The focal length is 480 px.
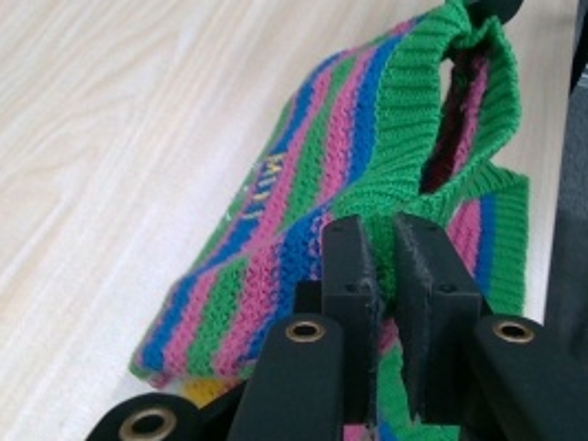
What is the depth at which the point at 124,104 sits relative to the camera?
0.888 feet

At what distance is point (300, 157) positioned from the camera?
17.5cm

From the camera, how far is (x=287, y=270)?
0.119 m

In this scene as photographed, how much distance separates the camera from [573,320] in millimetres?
302

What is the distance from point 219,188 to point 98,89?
0.323 ft

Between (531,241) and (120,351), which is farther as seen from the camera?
(531,241)

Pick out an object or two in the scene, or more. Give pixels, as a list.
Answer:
- striped knit (333, 181)

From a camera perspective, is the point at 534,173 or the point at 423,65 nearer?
the point at 423,65

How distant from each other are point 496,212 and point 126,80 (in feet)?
0.703

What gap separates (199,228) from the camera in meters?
0.229

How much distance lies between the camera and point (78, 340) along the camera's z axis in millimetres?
203

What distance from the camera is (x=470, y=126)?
150 mm

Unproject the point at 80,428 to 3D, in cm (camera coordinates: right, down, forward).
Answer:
(-8.0, 7.8, 18.5)

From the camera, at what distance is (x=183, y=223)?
23.1 cm

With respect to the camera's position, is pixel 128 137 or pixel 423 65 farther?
pixel 128 137

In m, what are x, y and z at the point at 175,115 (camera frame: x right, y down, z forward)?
(-0.063, -0.057, 0.266)

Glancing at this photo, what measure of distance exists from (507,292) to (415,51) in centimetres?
12.0

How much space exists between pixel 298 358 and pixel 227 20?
0.933 feet
